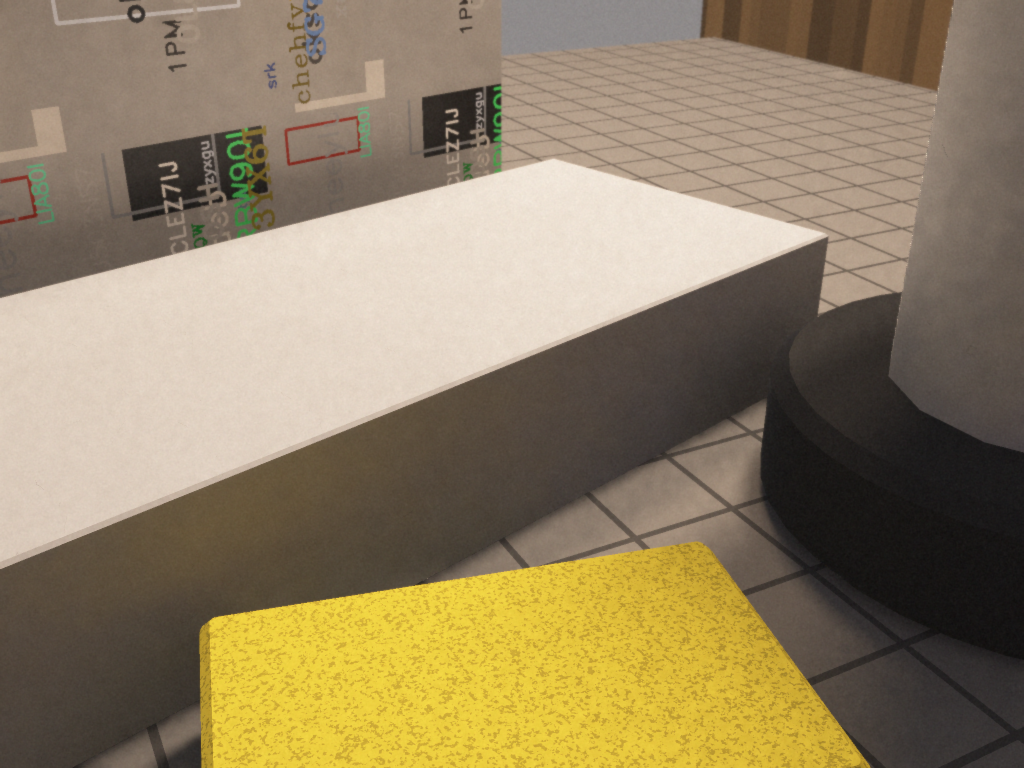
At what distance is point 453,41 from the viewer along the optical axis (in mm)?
393

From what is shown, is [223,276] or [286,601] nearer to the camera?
[286,601]

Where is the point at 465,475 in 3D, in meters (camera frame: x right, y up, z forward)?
(-0.011, -0.021, 0.248)

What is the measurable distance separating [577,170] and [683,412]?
0.121 m

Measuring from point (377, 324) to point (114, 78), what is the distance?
12.3 cm

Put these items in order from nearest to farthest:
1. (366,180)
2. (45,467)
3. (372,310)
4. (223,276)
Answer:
(45,467) → (372,310) → (223,276) → (366,180)

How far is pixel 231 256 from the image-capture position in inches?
12.04

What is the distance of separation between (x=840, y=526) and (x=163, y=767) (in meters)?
0.149

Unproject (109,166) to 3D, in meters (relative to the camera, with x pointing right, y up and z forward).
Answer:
(-0.120, 0.065, 0.324)

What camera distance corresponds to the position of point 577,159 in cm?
58.2

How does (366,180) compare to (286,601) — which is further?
(366,180)

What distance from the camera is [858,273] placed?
1.412ft

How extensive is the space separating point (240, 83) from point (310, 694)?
0.736 ft

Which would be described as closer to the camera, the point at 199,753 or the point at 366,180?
the point at 199,753

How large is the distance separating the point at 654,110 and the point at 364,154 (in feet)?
1.143

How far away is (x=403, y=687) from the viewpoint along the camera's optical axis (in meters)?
0.183

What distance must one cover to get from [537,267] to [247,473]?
121mm

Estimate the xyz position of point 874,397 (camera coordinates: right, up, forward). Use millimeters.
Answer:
(86, -3, 258)

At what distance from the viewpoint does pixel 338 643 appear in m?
0.192

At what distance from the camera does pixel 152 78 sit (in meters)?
0.323

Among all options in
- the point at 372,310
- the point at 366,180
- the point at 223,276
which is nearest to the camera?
the point at 372,310

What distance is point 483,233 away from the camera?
32.5 centimetres

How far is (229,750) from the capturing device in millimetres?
170
